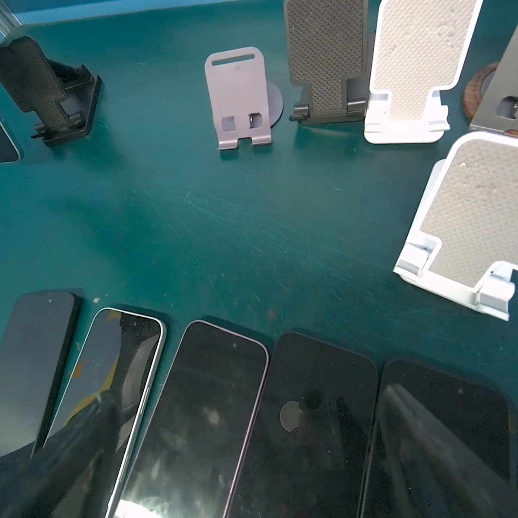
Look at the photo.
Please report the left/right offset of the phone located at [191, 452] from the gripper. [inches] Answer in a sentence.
Measured sideways from the fingers, the position of the phone located at [191, 452] is 1.4 inches to the left.
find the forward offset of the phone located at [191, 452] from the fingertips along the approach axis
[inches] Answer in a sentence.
Moving straight along its axis, the tool tip reaches the level of the phone located at [191, 452] after 2.2 inches.
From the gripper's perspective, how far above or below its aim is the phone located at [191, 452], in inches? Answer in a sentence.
The gripper-frame vertical offset from the gripper line to the phone located at [191, 452] comes out to 5.0 inches down.
